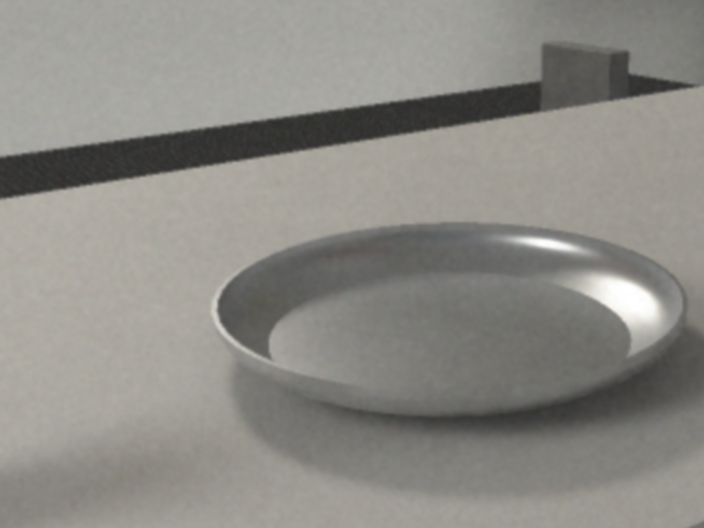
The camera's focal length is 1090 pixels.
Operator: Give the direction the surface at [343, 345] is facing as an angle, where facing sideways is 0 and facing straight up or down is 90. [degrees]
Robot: ~90°
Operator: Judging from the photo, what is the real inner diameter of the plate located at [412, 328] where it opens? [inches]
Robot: ~7.5 inches
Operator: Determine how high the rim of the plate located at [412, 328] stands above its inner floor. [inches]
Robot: ~0.7 inches
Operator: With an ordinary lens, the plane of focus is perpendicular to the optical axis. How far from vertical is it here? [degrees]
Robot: ~19°
